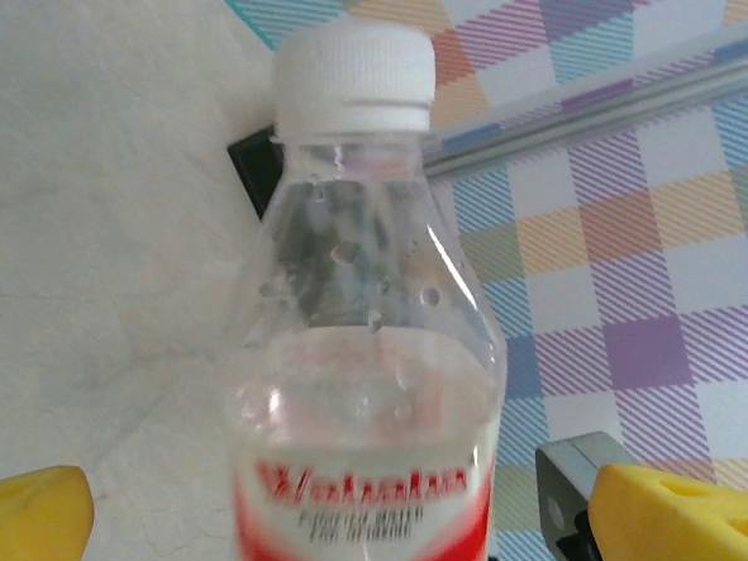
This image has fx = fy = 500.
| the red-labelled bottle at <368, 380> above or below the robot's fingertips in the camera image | Above. |
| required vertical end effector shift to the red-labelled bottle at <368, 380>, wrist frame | 2.4 centimeters up. |
